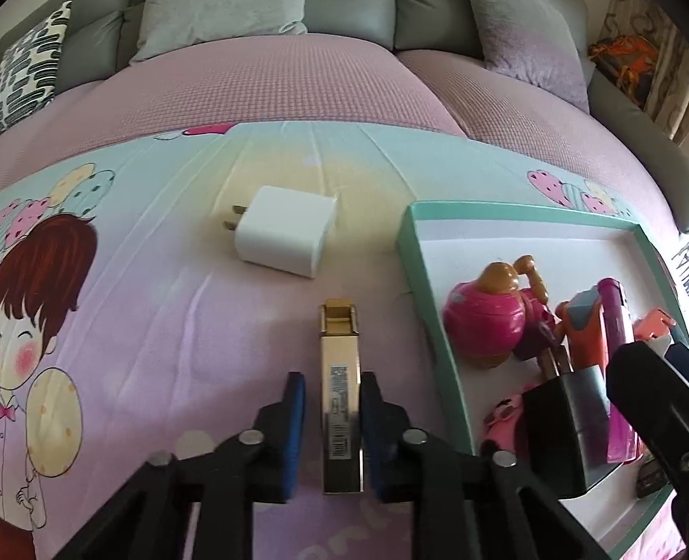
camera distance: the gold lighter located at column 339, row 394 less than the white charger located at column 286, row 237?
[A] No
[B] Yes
B

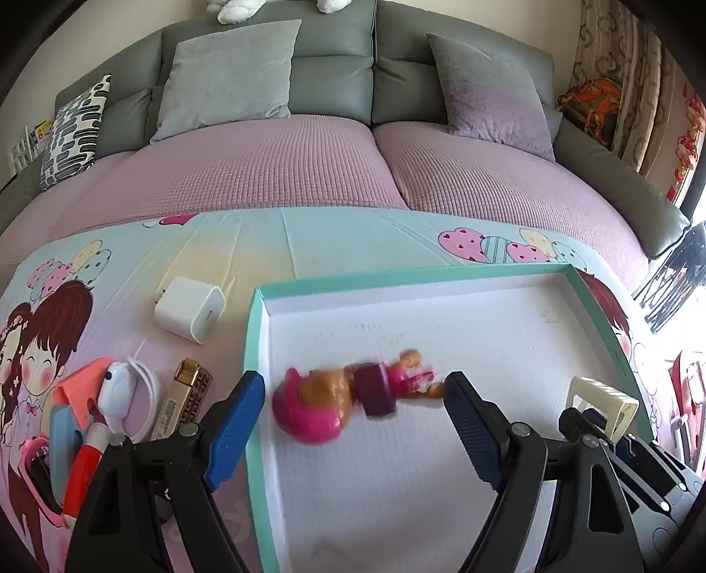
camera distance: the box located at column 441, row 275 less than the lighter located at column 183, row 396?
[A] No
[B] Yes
A

